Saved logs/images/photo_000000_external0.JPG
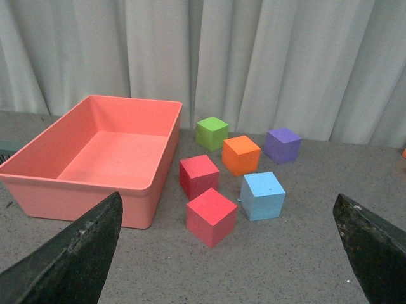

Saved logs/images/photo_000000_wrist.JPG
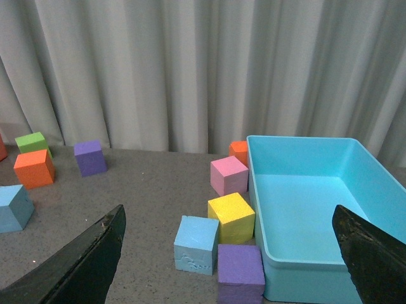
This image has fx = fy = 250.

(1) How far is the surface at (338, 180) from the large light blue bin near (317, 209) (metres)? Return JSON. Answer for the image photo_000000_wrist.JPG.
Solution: {"value_m": 0.135}
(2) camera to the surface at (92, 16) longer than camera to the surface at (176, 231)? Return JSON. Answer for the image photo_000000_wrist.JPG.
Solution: {"value": true}
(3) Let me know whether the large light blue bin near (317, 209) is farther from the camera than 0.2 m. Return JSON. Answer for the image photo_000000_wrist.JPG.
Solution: {"value": true}
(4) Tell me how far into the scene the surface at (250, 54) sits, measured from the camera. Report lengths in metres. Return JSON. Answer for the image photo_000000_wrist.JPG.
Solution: {"value_m": 0.578}
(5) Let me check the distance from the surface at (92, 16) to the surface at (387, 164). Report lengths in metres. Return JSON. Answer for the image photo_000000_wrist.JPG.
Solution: {"value_m": 0.850}
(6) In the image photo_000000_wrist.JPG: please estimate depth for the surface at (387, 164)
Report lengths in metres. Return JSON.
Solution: {"value_m": 0.699}
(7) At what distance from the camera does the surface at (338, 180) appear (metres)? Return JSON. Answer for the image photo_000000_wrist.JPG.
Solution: {"value_m": 0.587}
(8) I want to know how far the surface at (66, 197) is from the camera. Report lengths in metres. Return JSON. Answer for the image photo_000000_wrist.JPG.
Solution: {"value_m": 0.541}
